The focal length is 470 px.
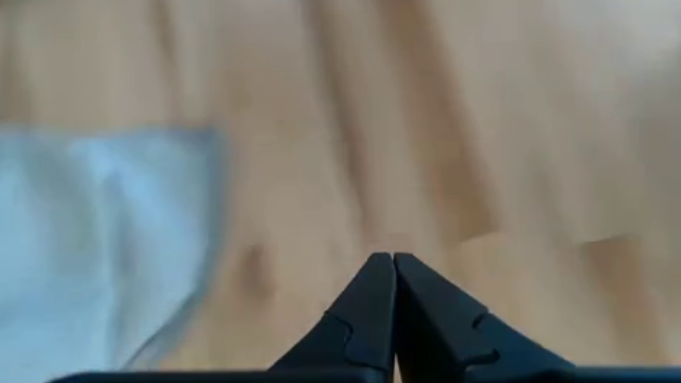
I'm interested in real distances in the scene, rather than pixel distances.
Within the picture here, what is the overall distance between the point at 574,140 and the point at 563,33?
80 millimetres

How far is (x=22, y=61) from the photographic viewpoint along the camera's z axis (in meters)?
0.307

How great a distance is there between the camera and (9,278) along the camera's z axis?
242 mm

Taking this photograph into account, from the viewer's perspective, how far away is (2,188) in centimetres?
25.9

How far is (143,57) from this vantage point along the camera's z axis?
31.1cm

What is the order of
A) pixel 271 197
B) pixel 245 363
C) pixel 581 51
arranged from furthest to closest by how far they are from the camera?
pixel 581 51 > pixel 271 197 > pixel 245 363

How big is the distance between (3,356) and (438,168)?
9.73 inches

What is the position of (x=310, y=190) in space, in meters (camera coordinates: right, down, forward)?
(-0.018, -0.001, 0.291)

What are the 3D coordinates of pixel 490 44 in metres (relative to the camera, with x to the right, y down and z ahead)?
(0.104, -0.102, 0.321)

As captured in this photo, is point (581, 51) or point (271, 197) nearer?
point (271, 197)

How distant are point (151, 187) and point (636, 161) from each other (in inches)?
12.07

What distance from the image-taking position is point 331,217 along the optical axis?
0.939 feet

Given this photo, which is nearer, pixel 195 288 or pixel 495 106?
pixel 195 288

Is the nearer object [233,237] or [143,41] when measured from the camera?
[233,237]

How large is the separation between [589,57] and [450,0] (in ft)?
0.341

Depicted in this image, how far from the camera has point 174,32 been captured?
1.037 ft

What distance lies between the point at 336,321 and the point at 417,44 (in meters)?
0.281

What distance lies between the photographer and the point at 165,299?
0.259 m

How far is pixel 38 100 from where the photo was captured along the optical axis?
30.1cm

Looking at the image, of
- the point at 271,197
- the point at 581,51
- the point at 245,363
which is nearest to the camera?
the point at 245,363

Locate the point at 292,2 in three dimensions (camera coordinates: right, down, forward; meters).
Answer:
(-0.033, -0.131, 0.325)

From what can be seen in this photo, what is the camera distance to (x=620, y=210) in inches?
11.49
